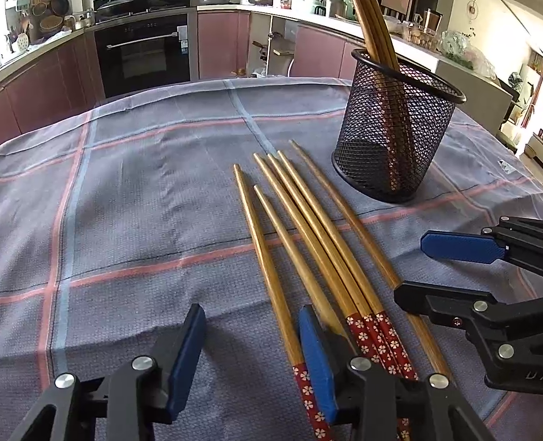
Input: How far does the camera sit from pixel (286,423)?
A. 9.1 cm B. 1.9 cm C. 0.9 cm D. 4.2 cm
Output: A
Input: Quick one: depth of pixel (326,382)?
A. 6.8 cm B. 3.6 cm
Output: A
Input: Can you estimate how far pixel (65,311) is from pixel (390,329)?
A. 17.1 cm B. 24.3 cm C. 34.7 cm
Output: A
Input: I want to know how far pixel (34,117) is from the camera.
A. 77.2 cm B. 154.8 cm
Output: A
